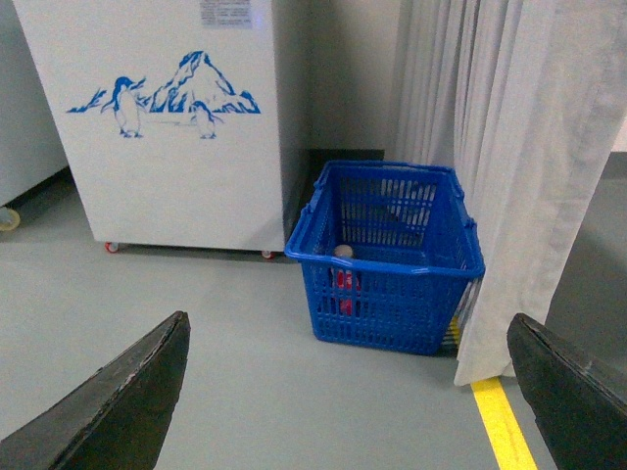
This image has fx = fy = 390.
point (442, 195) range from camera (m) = 0.910
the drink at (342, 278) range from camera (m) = 0.708
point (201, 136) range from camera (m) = 0.818
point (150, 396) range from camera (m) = 0.080
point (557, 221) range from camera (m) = 0.528
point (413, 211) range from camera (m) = 0.982
